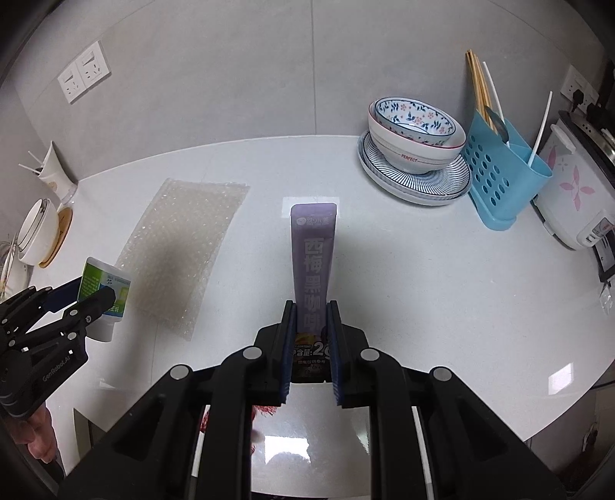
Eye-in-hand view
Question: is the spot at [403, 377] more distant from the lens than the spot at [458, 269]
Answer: no

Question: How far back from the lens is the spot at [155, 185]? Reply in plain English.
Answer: I'd estimate 37.3 cm.

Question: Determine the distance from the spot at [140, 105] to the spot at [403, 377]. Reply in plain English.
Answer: I'd say 54.4 cm.

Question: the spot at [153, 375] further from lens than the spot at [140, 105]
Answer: no

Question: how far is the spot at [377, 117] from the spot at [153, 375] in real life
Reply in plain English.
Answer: Roughly 44.7 cm in a straight line.

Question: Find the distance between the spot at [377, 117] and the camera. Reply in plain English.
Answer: Roughly 28.3 cm.

